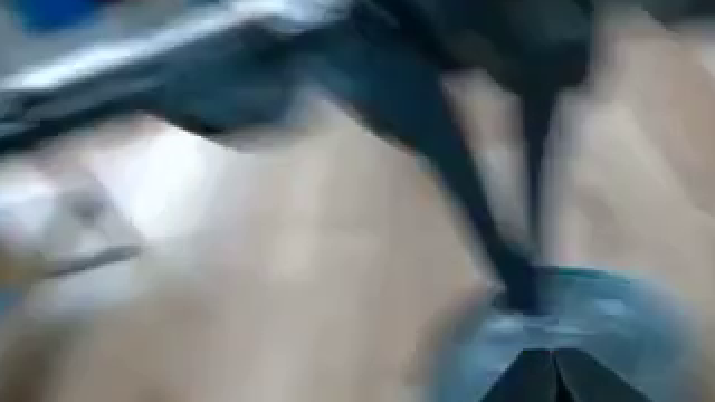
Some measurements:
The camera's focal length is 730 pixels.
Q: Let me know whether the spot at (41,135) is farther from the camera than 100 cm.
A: no
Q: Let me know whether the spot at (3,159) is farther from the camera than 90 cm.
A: no
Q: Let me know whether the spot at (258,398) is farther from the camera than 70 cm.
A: no
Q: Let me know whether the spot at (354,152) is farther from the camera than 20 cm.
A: yes
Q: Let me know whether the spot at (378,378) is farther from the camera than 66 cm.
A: no
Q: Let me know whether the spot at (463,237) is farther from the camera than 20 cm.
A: yes
